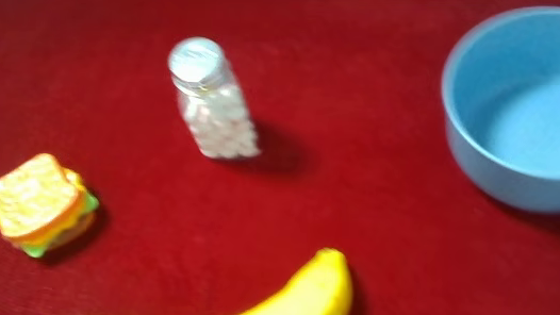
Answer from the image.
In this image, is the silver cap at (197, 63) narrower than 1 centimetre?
no
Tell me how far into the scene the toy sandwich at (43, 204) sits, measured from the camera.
around 40.0 centimetres
